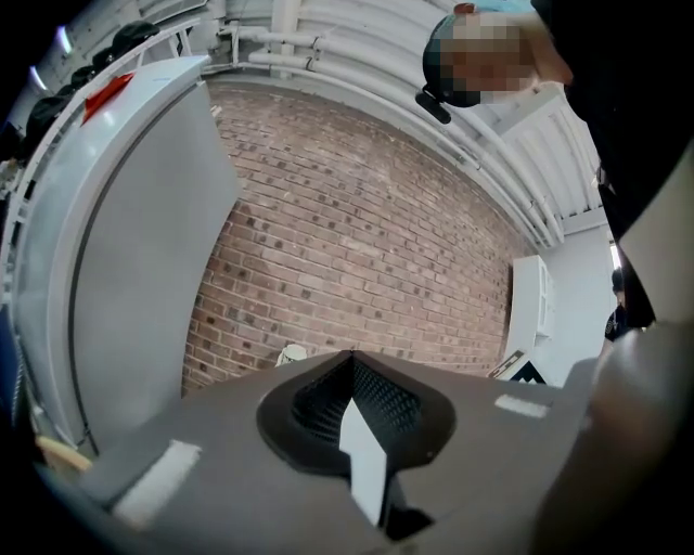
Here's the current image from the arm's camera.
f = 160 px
The camera sees the spot at pixel (465, 317) at a depth of 94.5 cm.
The camera sees the spot at pixel (254, 295) at a depth of 63.0 cm.
The camera sees the spot at pixel (487, 252) at a depth of 109.7 cm.
The camera sees the spot at pixel (410, 305) at a depth of 82.6 cm.
The camera sees the spot at pixel (253, 229) at a depth of 65.3 cm.
The camera sees the spot at pixel (402, 287) at a depth of 82.4 cm.
